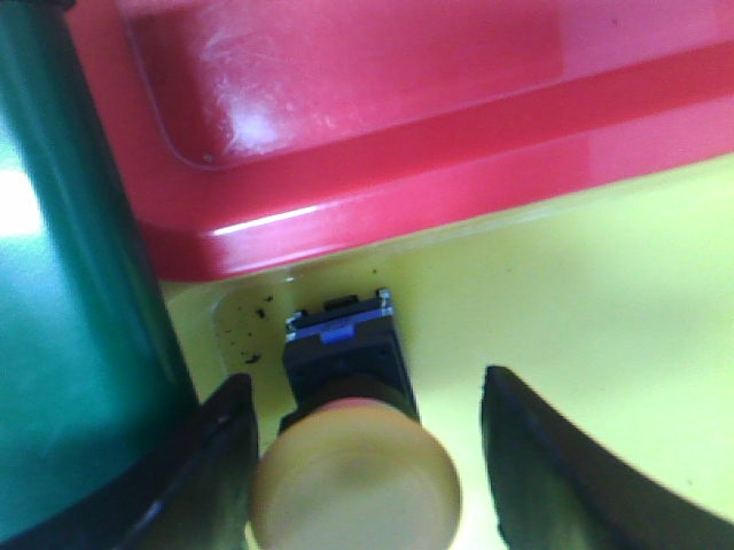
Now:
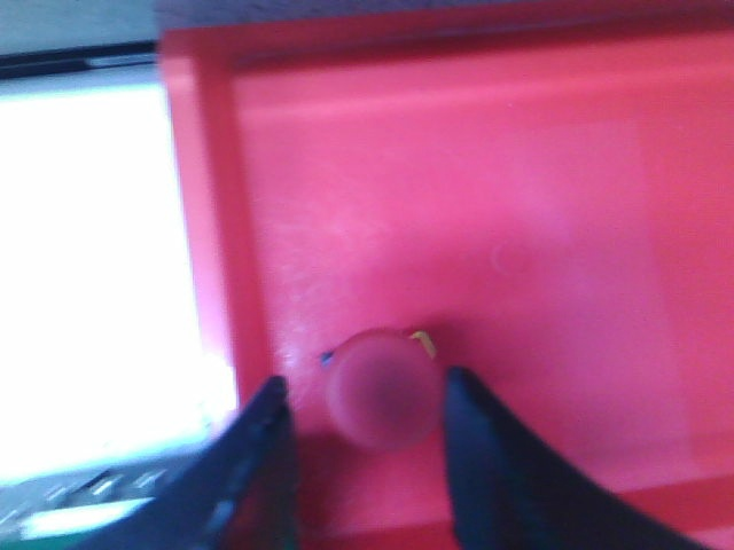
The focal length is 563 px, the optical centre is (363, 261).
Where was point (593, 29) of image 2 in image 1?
out of view
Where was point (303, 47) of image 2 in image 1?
out of view
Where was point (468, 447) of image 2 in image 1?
on the gripper
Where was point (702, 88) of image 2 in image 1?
out of view
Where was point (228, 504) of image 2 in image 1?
on the gripper
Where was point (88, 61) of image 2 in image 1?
out of view
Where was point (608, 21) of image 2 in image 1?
out of view
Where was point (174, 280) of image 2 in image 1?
out of view
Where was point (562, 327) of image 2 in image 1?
out of view
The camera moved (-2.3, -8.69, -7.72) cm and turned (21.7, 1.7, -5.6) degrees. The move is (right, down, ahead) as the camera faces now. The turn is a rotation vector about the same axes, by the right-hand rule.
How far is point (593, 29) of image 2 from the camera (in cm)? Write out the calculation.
Match in image 1: out of view, so can't triangulate
Depth ≈ 26.2 cm
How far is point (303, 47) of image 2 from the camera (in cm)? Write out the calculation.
Match in image 1: out of view, so can't triangulate
Depth ≈ 24.1 cm
